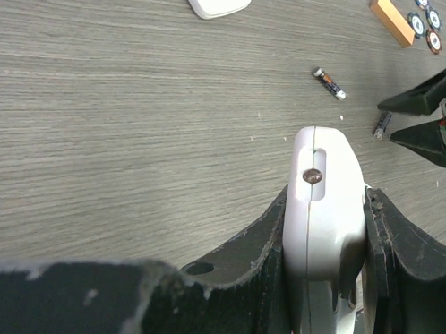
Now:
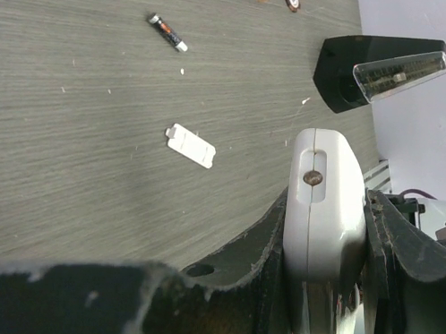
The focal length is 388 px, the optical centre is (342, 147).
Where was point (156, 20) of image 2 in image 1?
[319, 73]
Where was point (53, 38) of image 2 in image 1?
[244, 96]
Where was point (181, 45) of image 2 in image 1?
[340, 93]
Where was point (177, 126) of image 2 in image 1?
hidden
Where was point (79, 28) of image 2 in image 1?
[262, 86]
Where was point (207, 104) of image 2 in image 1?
[363, 147]
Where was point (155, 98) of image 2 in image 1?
hidden
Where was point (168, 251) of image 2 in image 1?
hidden
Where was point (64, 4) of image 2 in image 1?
[252, 67]
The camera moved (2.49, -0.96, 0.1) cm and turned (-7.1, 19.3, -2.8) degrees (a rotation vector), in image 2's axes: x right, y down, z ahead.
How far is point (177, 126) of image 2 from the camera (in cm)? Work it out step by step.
Match in image 1: hidden, so can't triangulate
Depth ≈ 36.1 cm
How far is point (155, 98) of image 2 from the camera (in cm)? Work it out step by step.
Match in image 1: hidden, so can't triangulate
Depth ≈ 34.4 cm
